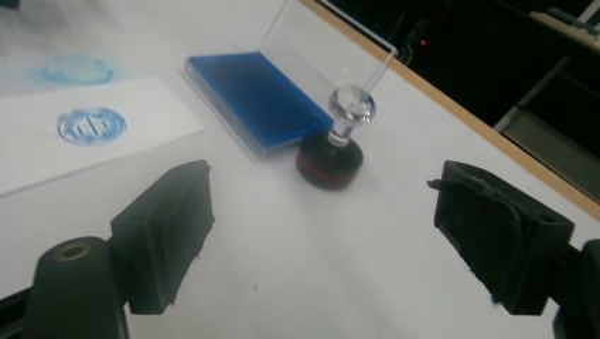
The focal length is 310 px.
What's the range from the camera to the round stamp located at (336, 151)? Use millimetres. 240 mm
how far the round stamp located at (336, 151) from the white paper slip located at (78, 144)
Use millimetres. 181 mm
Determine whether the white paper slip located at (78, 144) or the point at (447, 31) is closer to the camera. the white paper slip located at (78, 144)
